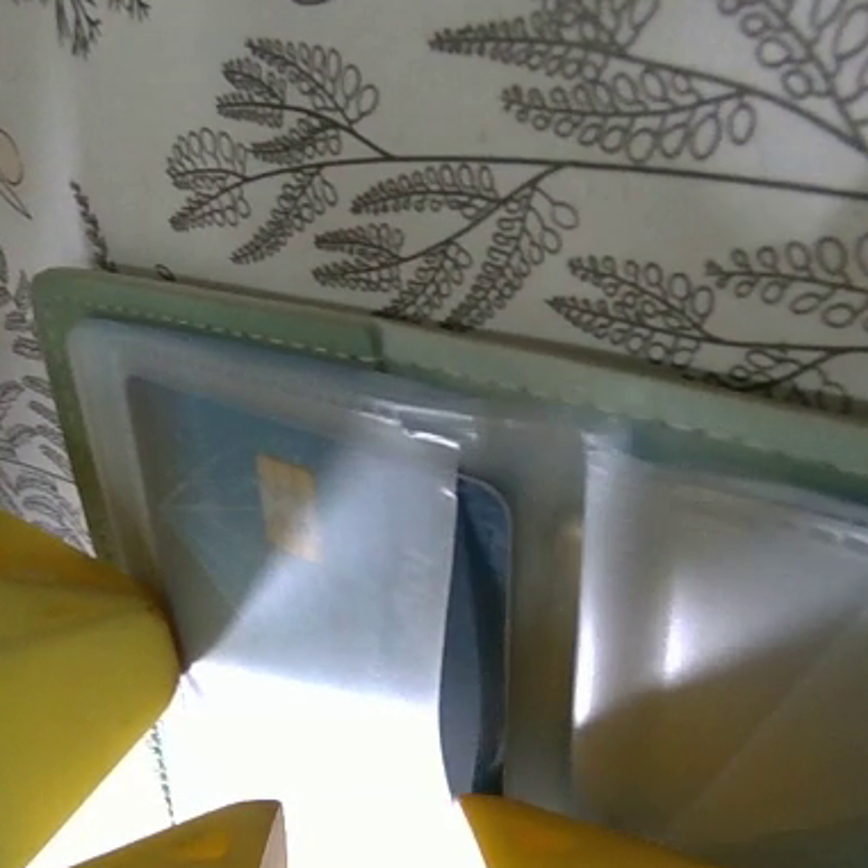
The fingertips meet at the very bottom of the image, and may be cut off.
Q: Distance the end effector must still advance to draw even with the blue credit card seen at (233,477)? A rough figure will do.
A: ~2 centimetres
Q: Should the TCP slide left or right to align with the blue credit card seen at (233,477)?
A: left
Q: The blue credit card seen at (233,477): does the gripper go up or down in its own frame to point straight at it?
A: up
